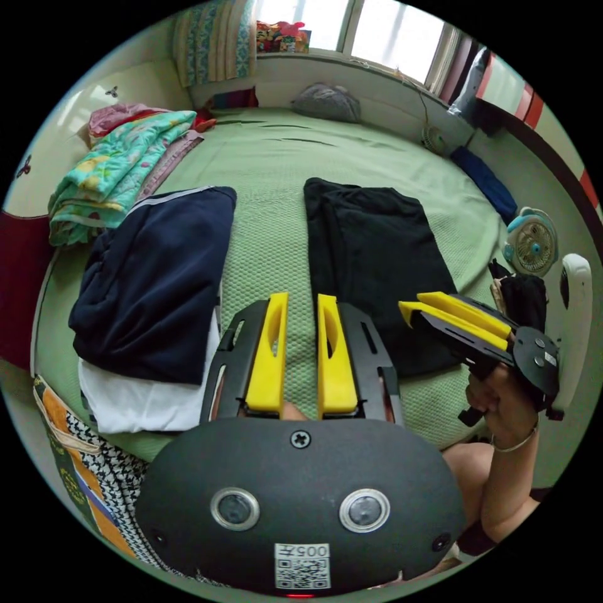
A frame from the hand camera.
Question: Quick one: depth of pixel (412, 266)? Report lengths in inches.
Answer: 10.3 inches

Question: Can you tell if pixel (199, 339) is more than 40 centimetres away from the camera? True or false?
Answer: false

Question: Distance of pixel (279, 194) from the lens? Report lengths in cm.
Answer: 29.9 centimetres

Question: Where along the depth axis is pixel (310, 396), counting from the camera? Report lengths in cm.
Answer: 19.1 centimetres

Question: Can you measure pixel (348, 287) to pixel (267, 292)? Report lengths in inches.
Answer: 4.2 inches

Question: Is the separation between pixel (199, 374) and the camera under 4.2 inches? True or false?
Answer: false

